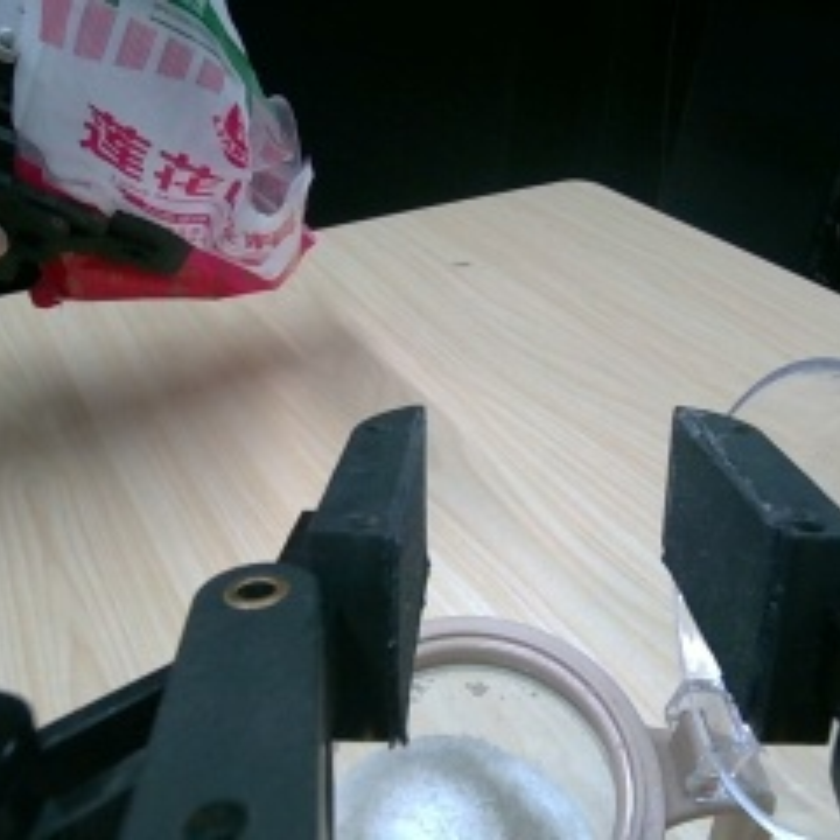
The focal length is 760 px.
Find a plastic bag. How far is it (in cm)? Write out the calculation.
Pixel: (155, 134)
Edges: (20, 153), (296, 142)
Size in the image = √((296 - 20)² + (153 - 142)²) = 276 px
Real size ≈ 10.9 cm
Distance from the camera = focal length × real size / size in the image = 760 × 10.9 / 276 = 30.0 cm
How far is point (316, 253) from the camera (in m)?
0.57
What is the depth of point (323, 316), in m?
0.49
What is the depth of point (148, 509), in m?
0.34
